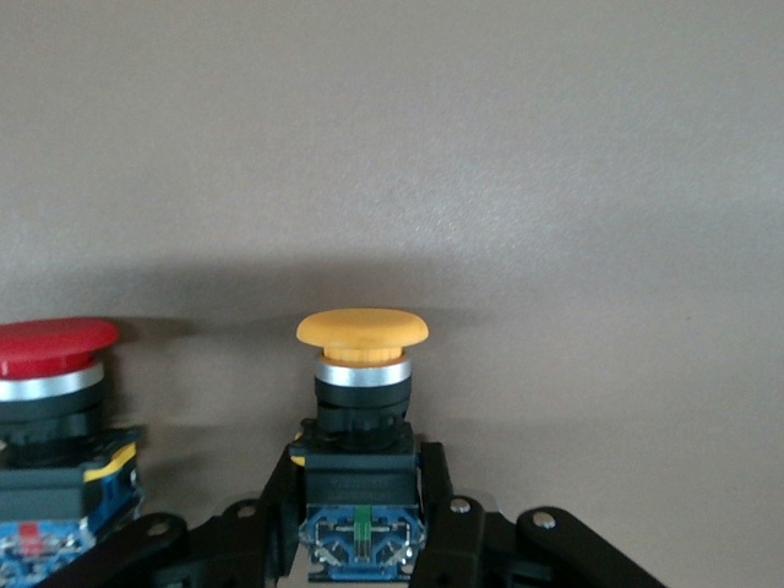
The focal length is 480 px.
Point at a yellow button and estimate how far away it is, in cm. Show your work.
Position in the image: (352, 336)
Opposite edges: (297, 336), (426, 336)
Apparent size = 426 - 297 = 129 px
Actual size ~ 4.0 cm
Depth = focal length * actual size / apparent size = 480 * 4.0 / 129 = 14.9 cm
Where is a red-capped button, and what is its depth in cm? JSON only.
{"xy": [55, 346], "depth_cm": 13.9}
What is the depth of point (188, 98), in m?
0.155
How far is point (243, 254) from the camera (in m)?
0.161
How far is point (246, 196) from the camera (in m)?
0.159
